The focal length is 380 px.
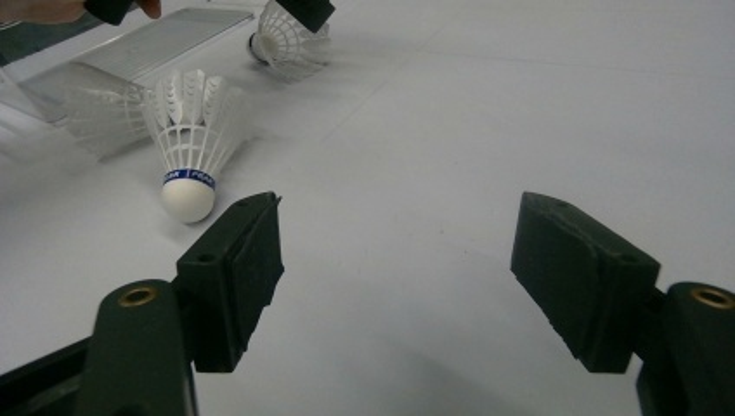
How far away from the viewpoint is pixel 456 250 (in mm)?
163

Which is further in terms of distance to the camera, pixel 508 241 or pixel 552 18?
pixel 552 18

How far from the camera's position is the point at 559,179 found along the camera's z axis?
0.607 ft

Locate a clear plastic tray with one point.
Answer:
(148,52)

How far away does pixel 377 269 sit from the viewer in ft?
0.533

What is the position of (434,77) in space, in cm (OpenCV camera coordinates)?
(5.0, -9.7, 27.7)

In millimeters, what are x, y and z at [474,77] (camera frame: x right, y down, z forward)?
(77, -94, 268)

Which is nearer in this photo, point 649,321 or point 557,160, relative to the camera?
point 649,321

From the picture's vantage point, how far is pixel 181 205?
18.8 cm

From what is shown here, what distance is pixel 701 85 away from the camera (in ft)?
0.731

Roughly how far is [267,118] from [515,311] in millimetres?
208

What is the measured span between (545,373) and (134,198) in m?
0.233

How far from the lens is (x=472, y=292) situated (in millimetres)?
148

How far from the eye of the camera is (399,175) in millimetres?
204

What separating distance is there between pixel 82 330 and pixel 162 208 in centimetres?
7.5

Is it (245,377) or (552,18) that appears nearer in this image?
(245,377)

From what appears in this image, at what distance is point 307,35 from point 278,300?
25.0 centimetres

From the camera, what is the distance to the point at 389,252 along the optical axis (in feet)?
0.552
